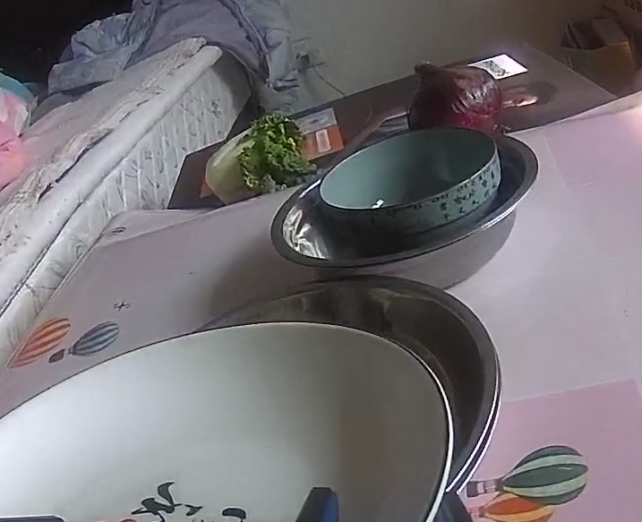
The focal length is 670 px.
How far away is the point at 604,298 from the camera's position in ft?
1.083

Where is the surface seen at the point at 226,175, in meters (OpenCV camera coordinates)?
(-0.100, -0.091, 0.702)

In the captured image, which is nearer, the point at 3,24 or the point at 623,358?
the point at 623,358

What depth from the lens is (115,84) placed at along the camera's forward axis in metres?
1.316

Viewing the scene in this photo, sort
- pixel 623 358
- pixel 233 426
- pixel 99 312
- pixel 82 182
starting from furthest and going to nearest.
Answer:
1. pixel 82 182
2. pixel 99 312
3. pixel 623 358
4. pixel 233 426

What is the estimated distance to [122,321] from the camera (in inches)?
19.70

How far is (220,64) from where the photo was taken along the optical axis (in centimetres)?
162.0

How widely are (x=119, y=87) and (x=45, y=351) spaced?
0.867 meters

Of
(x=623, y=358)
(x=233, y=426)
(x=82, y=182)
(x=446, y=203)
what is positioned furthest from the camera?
(x=82, y=182)

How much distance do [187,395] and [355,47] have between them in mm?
1799

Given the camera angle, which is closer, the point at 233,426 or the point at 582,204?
the point at 233,426

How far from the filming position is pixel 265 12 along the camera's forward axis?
160.3 centimetres

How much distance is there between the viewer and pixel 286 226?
1.416ft

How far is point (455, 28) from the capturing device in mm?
1821

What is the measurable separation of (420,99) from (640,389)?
17.70 inches

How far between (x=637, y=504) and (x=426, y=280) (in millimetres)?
178

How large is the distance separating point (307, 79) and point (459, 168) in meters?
1.592

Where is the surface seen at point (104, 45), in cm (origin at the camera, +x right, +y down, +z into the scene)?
(-54.9, -55.5, 157.7)

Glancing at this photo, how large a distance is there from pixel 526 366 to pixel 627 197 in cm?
17.0

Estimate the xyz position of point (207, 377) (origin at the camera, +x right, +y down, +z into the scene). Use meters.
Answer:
(-0.038, 0.037, 0.215)

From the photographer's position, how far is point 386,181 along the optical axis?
1.504ft

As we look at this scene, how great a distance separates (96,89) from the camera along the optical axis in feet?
4.440

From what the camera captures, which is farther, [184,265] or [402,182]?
[184,265]
